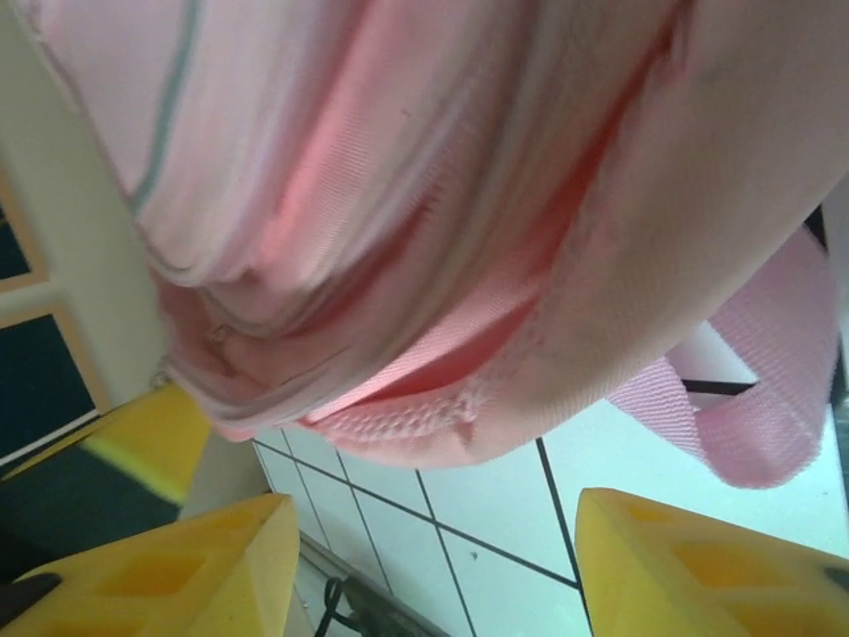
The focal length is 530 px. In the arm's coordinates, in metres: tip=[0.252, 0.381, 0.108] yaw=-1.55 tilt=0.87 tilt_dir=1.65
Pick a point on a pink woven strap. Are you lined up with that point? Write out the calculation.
Pink woven strap: pixel (756, 438)
Going straight down, the gripper lands at: (685, 340)
Gap right in the image ≈ 0.025 m
Gap up in the image ≈ -0.018 m
Image right, in the arm's axes = (cos(yaw), sin(yaw)) = (cos(-1.55), sin(-1.55)) = (0.021, -1.000)
Image up, in the arm's axes = (-sin(yaw), cos(yaw)) = (1.000, 0.021)
Move = gap right · image right + gap up · image up = 0.025 · (0.021, -1.000) + (-0.018) · (1.000, 0.021) = (-0.017, -0.025) m
Target = tip + move = (0.252, 0.381) + (-0.017, -0.025) = (0.235, 0.356) m
Length of the move = √((-0.017)² + (-0.025)²) = 0.030 m
Lined up (within 0.02 m)? 0.030 ≥ 0.02, so no
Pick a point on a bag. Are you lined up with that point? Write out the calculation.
Bag: pixel (328, 140)
Going straight down, the gripper lands at: (685, 340)
Gap right in the image ≈ -0.072 m
Gap up in the image ≈ 0.053 m
Image right, in the arm's axes = (cos(yaw), sin(yaw)) = (cos(-1.55), sin(-1.55)) = (0.021, -1.000)
Image up, in the arm's axes = (-sin(yaw), cos(yaw)) = (1.000, 0.021)
Move = gap right · image right + gap up · image up = -0.072 · (0.021, -1.000) + 0.053 · (1.000, 0.021) = (0.051, 0.073) m
Target = tip + move = (0.252, 0.381) + (0.051, 0.073) = (0.303, 0.454) m
Length of the move = √(0.051² + 0.073²) = 0.089 m
Lined up (within 0.02 m)? 0.089 ≥ 0.02, so no
